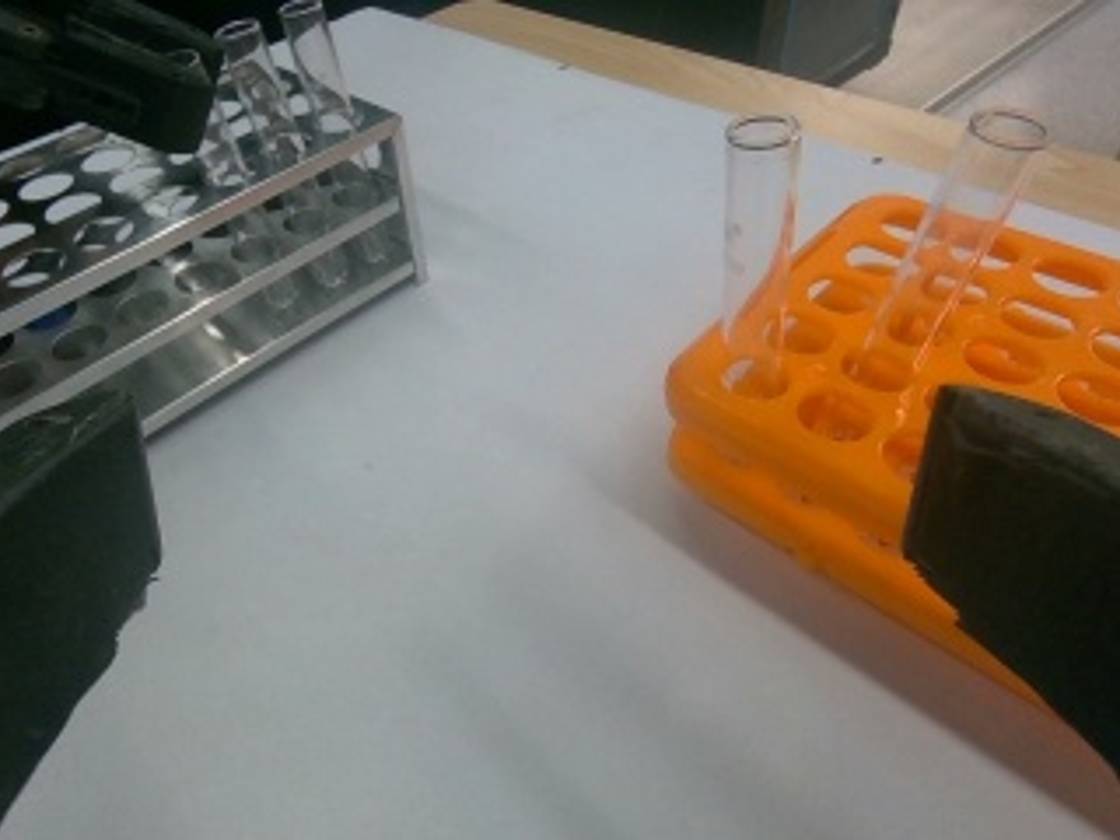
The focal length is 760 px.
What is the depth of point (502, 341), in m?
0.296
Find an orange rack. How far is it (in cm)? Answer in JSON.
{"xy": [1079, 334], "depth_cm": 20.1}
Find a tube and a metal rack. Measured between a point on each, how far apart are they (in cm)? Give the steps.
Tube: pixel (978, 190), depth ≈ 15.5 cm
Metal rack: pixel (96, 264), depth ≈ 22.7 cm
Offset in the image plane ≈ 21.7 cm
Depth offset = 22.7 - 15.5 = 7.2 cm
Straight-line distance = √(offset in the image plane² + depth offset²) = √(21.7² + 7.2²) = 22.9 cm
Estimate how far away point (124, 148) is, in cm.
27.8
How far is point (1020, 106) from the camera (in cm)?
175.9
